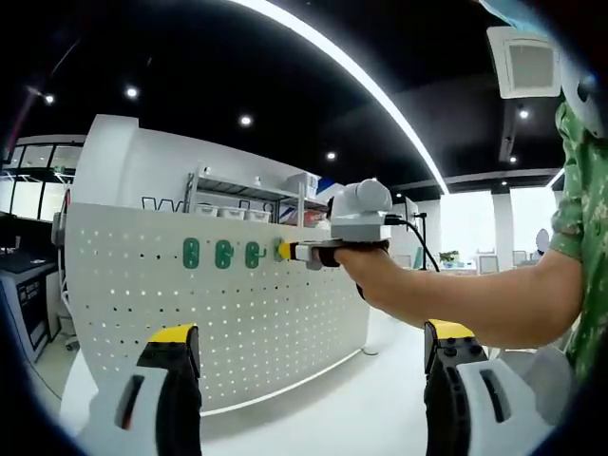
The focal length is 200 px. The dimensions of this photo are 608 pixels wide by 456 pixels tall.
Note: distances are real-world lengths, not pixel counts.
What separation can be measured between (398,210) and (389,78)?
15.517 ft

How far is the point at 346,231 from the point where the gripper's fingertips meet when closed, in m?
0.136

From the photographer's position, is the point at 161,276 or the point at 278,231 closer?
the point at 161,276

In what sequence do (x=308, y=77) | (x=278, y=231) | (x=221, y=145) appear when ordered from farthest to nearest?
(x=221, y=145) > (x=308, y=77) > (x=278, y=231)

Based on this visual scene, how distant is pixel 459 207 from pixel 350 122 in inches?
157.97

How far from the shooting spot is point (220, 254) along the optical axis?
28.8 cm

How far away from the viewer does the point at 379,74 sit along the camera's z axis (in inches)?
68.15

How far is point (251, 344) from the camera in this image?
1.020 ft

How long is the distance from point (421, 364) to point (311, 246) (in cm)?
49.2

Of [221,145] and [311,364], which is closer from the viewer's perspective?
[311,364]

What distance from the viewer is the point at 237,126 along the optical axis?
2.661m

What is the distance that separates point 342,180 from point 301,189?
7.007 ft

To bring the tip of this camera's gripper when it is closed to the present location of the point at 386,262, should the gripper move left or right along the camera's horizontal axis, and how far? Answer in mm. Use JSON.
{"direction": "right", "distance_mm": 91}

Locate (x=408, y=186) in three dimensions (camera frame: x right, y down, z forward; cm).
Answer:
(275.0, -126.7, 495.8)

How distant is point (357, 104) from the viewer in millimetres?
2390

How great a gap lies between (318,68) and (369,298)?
2529 millimetres

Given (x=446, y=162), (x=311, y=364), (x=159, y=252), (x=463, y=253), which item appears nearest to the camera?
(x=159, y=252)

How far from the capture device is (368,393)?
33.0cm

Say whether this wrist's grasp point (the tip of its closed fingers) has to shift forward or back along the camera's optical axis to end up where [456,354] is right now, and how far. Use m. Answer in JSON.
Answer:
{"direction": "back", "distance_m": 0.065}

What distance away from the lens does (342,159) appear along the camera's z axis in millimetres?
3924

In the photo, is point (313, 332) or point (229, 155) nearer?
point (313, 332)

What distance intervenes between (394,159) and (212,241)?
4.383m

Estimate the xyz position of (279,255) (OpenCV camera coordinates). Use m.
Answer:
(-0.054, 0.041, 0.364)

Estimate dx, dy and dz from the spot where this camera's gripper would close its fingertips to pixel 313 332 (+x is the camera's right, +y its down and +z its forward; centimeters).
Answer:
(1.4, 17.4, 29.3)

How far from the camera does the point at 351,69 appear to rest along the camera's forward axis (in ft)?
4.241

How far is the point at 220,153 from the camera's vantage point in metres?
2.653

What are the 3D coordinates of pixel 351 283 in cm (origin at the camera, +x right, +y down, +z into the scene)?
(11.4, 13.5, 51.6)
